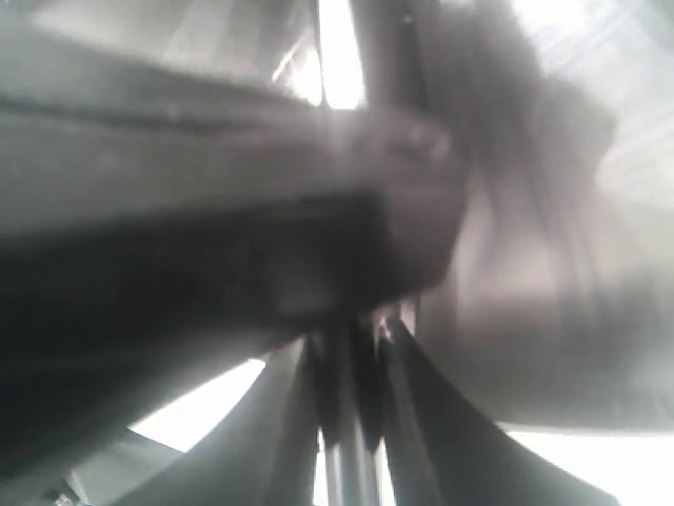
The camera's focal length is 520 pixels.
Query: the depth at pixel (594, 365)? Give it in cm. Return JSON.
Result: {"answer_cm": 11}
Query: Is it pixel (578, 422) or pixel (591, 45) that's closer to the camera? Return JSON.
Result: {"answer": "pixel (591, 45)"}
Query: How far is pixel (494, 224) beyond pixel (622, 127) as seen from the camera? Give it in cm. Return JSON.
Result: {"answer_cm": 2}
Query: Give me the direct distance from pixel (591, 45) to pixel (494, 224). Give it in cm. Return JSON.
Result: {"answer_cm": 4}
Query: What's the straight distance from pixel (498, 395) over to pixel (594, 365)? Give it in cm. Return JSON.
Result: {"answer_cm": 3}
